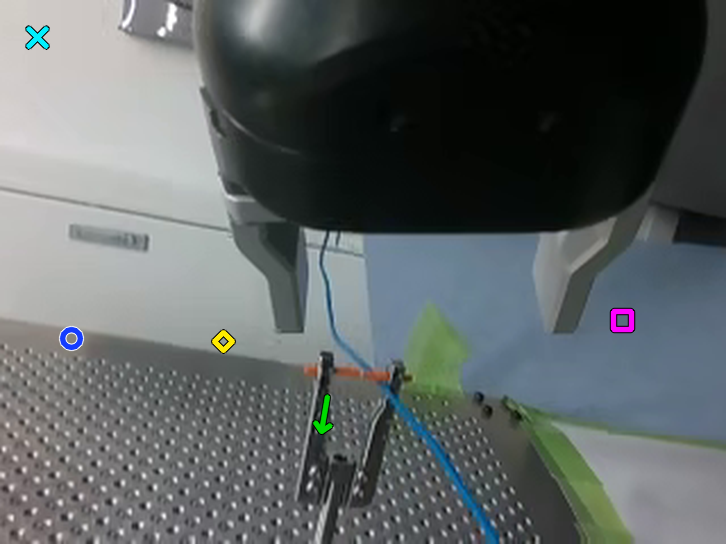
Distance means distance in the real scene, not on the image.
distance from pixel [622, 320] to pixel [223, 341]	62.6 centimetres
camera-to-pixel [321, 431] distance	26.8 centimetres
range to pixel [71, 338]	63.7 centimetres
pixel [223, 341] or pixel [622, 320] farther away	pixel [223, 341]
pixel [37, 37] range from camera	122.1 centimetres
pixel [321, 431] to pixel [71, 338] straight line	44.6 centimetres
